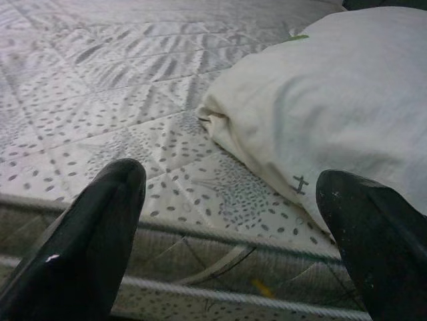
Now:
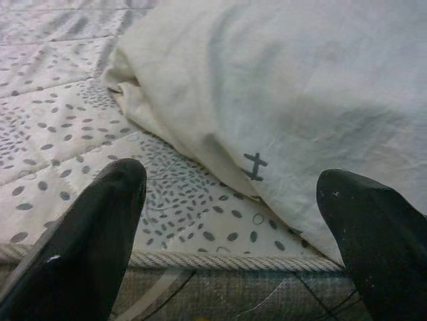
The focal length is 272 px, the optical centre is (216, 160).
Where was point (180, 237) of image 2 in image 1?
[246, 225]
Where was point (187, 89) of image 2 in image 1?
[258, 130]
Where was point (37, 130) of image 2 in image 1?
[155, 148]
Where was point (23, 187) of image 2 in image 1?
[153, 184]
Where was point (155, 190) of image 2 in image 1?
[230, 194]
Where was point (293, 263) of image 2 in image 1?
[322, 252]
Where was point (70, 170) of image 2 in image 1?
[177, 176]
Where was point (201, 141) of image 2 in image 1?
[264, 164]
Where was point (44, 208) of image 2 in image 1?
[165, 198]
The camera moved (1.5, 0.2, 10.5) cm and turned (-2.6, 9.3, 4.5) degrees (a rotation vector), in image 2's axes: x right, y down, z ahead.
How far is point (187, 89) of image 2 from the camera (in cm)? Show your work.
In image 1: (258, 130)
Lens distortion: small
Corrected for the turn = (258, 130) rotated by (2.6, -9.3, -4.5) degrees = (211, 116)
Disparity in y = 116 − 89 = 27 px
Pixels from centre = 116 − 160 = -44 px
Depth = (focal length × move down − pixels from centre × move ahead) / disparity = (272 × 0.2 − (-44) × 10.5) / 27 = (54.4 − (-462)) / 27 = 516.4 / 27 = 19.1 cm
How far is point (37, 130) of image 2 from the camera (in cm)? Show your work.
In image 1: (155, 148)
Lens distortion: small
Corrected for the turn = (155, 148) rotated by (2.6, -9.3, -4.5) degrees = (105, 142)
Disparity in x = 105 − 37 = 68 px
Pixels from centre = 105 − 216 = -111 px
Depth = (focal length × move right − pixels from centre × move ahead) / disparity = (272 × 1.5 − (-111) × 10.5) / 68 = (408 − (-1165.5)) / 68 = 1573.5 / 68 = 23.1 cm
